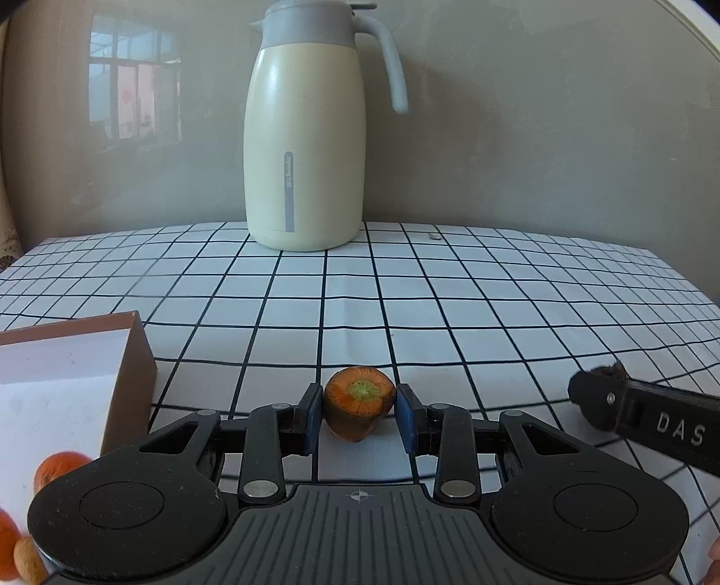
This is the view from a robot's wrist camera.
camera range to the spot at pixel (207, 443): 7.6 cm
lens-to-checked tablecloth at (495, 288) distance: 29.3 cm
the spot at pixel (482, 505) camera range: 5.7 cm
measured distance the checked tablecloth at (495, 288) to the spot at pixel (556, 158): 28.1 cm
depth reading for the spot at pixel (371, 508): 5.6 cm
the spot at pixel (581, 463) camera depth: 6.1 cm
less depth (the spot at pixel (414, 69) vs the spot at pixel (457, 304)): The spot at pixel (457, 304)
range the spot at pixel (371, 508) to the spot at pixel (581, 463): 5.0 cm
